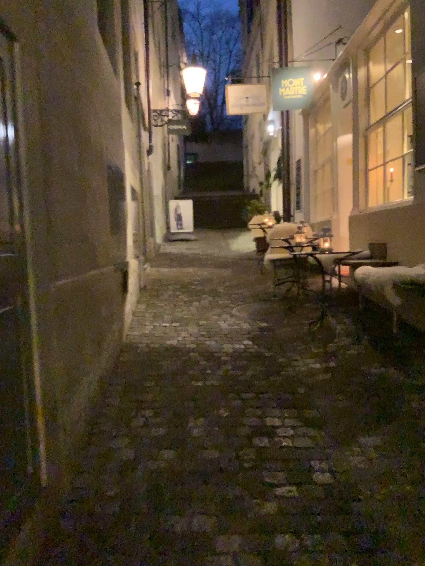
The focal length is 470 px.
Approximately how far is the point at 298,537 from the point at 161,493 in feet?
1.90

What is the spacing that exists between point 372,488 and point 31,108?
201 centimetres

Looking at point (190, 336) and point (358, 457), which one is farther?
point (190, 336)

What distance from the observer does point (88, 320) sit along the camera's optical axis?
8.16 ft

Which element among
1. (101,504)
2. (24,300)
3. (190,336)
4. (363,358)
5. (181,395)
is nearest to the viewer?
(24,300)

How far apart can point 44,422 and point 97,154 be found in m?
1.81

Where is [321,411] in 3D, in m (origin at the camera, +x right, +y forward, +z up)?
(0.63, 2.74, -0.78)

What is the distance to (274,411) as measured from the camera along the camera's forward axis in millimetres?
2732

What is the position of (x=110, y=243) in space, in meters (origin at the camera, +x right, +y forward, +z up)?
(-0.73, 3.45, 0.24)

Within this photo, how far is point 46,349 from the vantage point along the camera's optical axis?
1759 mm

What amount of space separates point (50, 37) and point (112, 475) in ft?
6.26

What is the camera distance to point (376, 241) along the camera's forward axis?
4.99 meters

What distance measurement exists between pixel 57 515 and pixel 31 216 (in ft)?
3.64

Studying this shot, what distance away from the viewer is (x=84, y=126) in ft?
8.57

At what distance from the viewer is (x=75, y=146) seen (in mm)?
2404

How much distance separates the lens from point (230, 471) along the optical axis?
2129 millimetres

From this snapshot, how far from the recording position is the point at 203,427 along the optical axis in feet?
8.32

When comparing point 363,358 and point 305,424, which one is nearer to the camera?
point 305,424

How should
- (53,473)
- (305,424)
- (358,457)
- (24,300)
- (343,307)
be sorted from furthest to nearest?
(343,307), (305,424), (358,457), (53,473), (24,300)

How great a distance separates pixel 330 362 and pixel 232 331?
110 centimetres

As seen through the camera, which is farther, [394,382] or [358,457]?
[394,382]

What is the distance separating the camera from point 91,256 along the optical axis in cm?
269

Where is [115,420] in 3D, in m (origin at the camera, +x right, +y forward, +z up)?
(-0.52, 2.58, -0.78)
